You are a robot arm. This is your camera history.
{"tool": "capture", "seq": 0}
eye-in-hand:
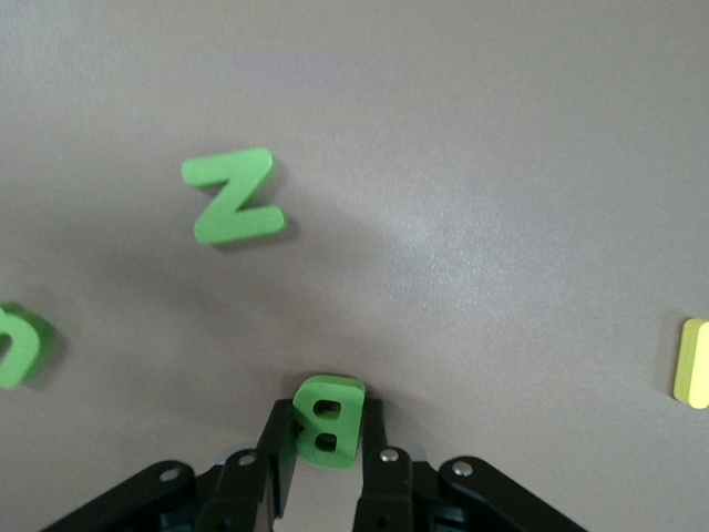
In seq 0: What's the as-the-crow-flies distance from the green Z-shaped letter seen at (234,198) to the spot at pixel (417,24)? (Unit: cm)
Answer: 9.0
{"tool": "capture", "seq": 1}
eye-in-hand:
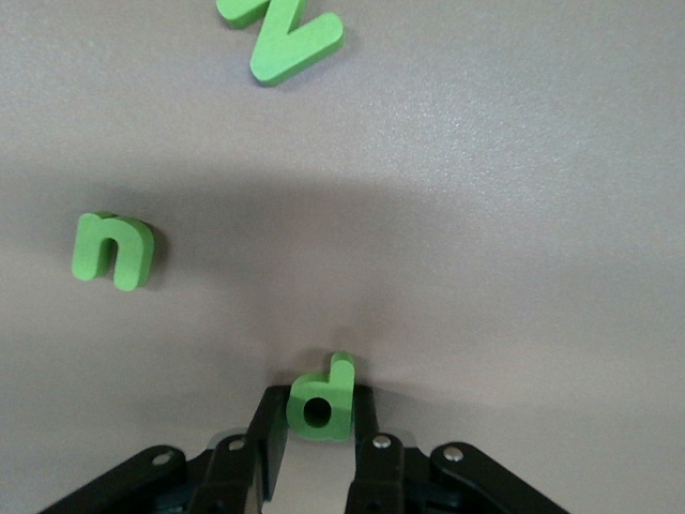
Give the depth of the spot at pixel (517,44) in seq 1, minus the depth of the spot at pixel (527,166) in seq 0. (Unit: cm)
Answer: -2.6
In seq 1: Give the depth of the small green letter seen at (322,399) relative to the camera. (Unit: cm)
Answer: 15.3
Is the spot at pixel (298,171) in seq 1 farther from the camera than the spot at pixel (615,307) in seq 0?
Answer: No
